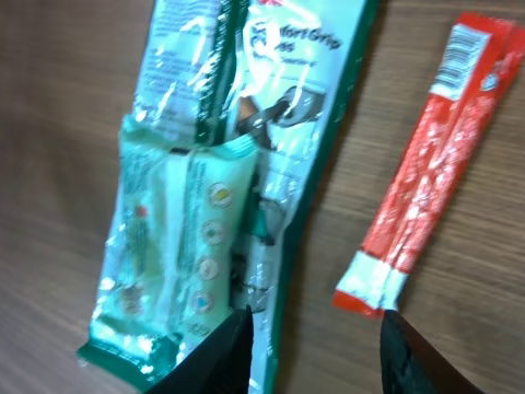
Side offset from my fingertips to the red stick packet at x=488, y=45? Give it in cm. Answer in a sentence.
Compared with the fingertips, the red stick packet at x=488, y=45 sits off to the side by 7.5 centimeters to the right.
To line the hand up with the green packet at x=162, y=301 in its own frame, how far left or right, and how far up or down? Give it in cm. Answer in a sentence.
To line the gripper up with the green packet at x=162, y=301 in its own frame, it should move 8.4 centimeters to the left and 6.1 centimeters down.
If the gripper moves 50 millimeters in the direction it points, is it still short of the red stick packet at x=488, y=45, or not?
Yes
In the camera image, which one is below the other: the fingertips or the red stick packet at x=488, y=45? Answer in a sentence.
In the camera image, the fingertips are below the red stick packet at x=488, y=45.
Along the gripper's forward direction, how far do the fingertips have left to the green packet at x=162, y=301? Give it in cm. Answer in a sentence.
Depth-wise, along the approach, the green packet at x=162, y=301 lies in front of the fingers by 7.8 centimeters.
